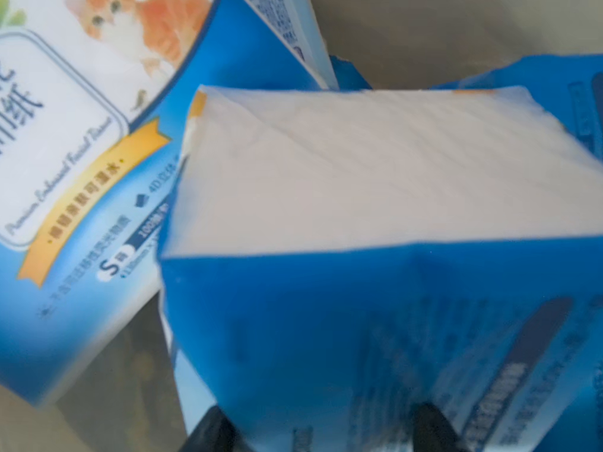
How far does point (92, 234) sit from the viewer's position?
108 mm

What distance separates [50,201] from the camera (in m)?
0.10

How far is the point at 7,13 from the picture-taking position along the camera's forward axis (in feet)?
0.30

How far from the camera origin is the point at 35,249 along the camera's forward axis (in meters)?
0.11

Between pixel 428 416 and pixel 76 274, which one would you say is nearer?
pixel 428 416

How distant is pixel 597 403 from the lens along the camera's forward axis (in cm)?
12.9

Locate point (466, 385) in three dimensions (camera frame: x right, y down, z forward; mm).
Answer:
(36, 32, 88)

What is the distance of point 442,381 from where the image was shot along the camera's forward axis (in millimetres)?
86

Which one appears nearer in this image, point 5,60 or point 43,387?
point 5,60

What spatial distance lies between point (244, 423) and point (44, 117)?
0.08 metres

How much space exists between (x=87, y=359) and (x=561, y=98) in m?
0.16

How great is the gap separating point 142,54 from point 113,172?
0.093 ft

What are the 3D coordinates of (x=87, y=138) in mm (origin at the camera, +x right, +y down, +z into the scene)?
(-52, -20, 99)

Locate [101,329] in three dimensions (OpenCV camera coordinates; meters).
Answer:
(-0.058, 0.028, 0.121)

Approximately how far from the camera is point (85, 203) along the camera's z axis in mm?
105

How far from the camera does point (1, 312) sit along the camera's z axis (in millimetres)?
112

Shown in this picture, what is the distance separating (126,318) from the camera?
0.403ft

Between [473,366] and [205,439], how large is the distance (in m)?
0.06

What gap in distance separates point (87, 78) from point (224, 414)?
7.9cm
